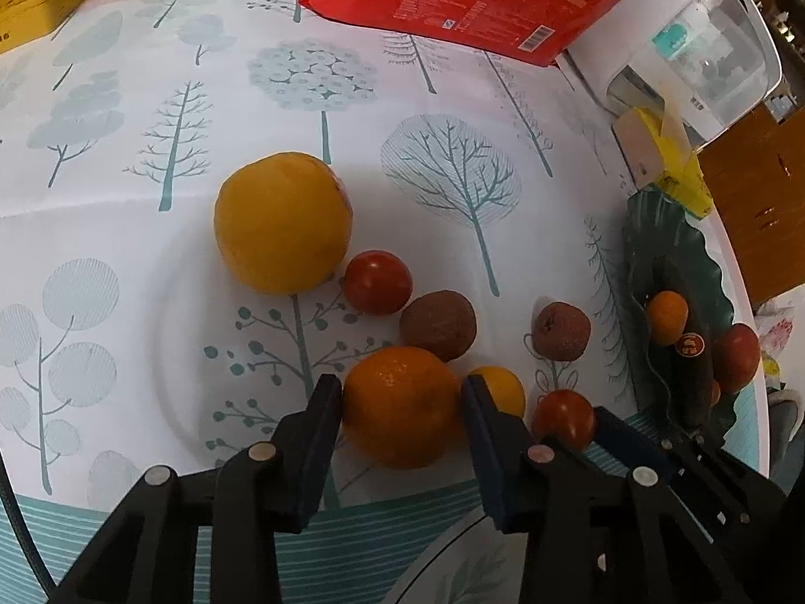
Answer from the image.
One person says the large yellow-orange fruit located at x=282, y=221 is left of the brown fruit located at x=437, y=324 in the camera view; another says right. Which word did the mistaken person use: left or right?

Right

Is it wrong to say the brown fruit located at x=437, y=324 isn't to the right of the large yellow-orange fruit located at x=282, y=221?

Yes

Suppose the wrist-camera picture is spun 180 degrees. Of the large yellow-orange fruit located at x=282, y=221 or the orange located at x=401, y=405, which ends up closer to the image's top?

The orange

